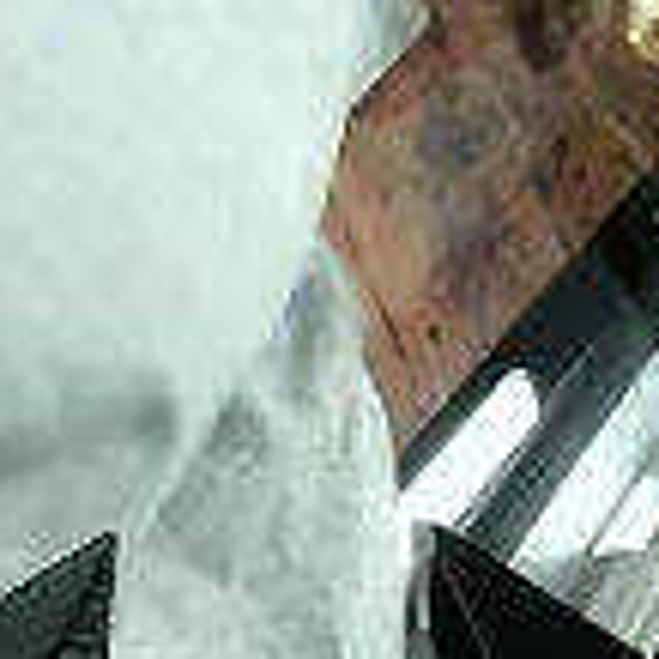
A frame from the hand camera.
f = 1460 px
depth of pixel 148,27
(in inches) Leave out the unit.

19.1

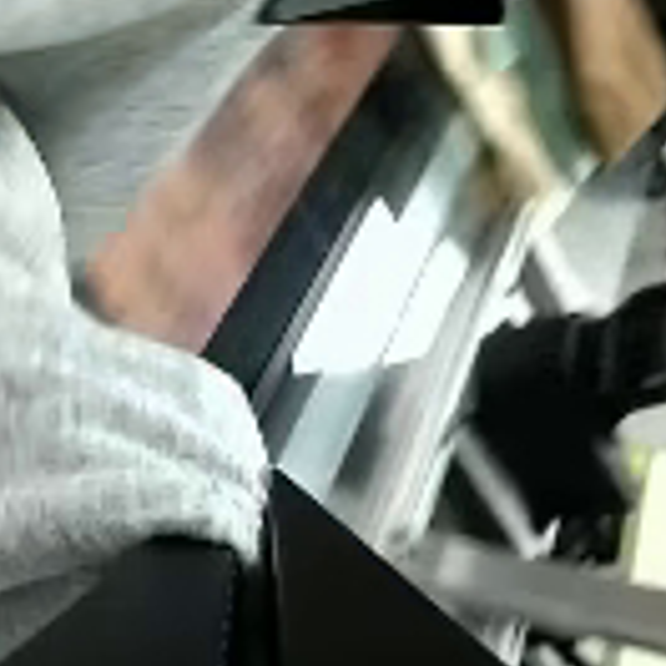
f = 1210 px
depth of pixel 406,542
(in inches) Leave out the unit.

27.7

